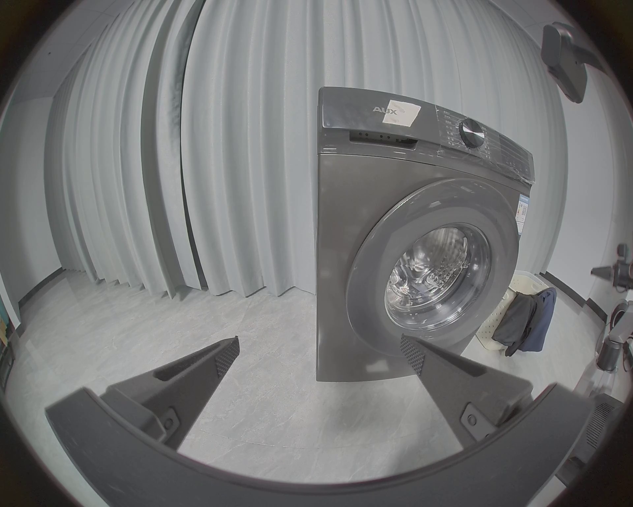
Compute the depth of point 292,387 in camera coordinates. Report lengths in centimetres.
53.0 cm
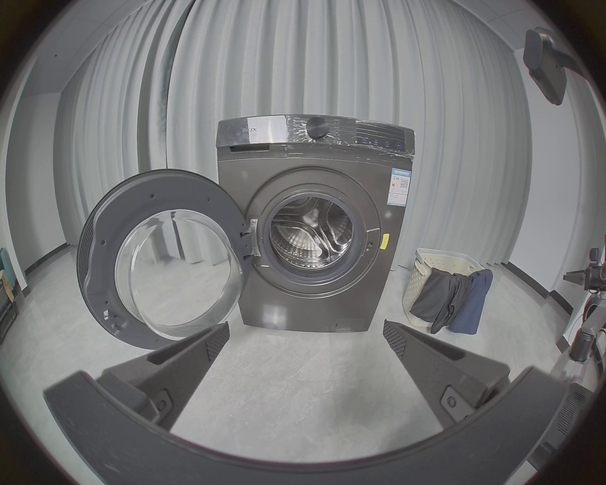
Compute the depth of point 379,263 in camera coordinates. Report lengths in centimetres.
53.4 cm
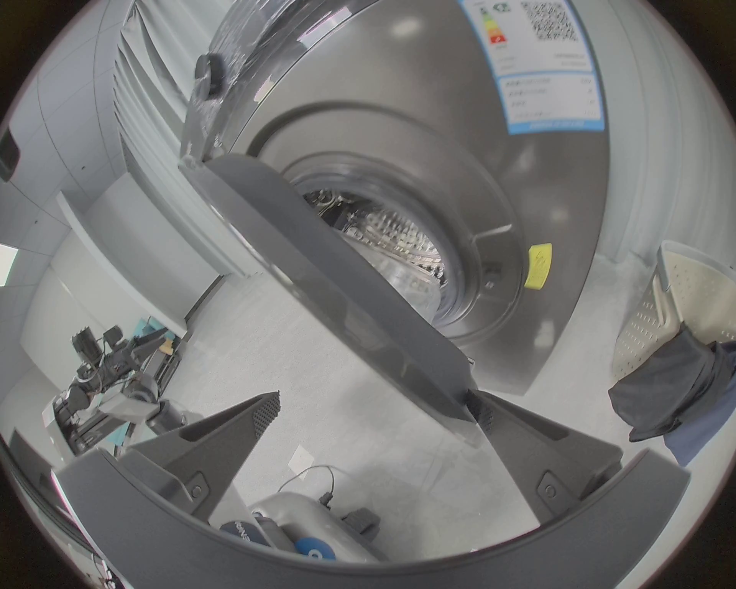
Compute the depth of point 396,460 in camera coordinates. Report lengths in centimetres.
46.6 cm
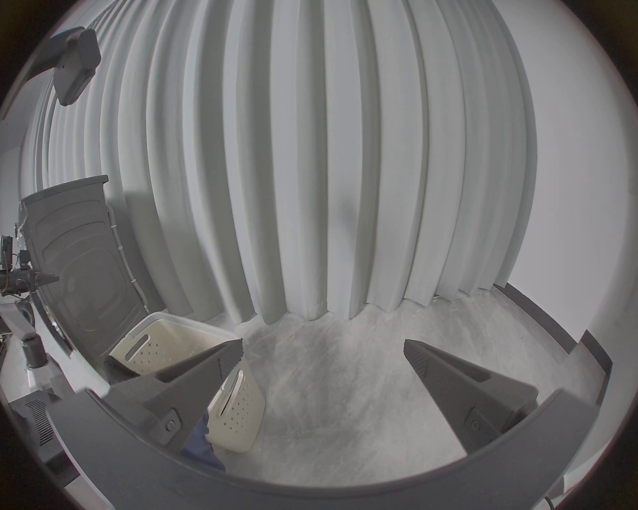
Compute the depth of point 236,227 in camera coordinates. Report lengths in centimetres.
67.5 cm
